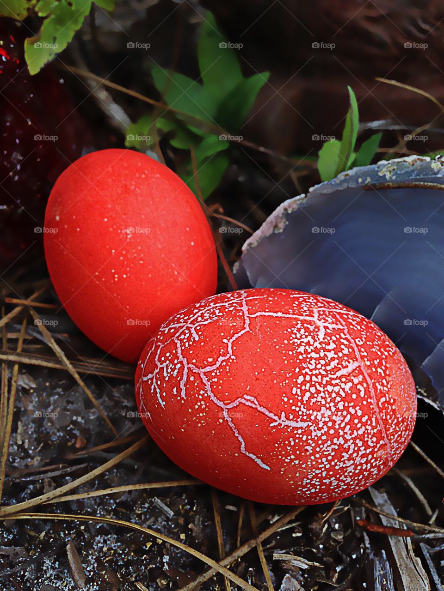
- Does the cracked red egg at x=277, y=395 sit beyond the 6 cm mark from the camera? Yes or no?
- Yes.
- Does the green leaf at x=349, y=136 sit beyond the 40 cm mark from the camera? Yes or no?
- No.
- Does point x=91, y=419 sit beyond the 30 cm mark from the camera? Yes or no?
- No.
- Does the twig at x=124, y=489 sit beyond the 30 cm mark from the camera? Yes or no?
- No.
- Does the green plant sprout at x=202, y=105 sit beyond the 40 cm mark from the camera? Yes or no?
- No.
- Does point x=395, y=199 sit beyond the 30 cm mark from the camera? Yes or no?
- No.
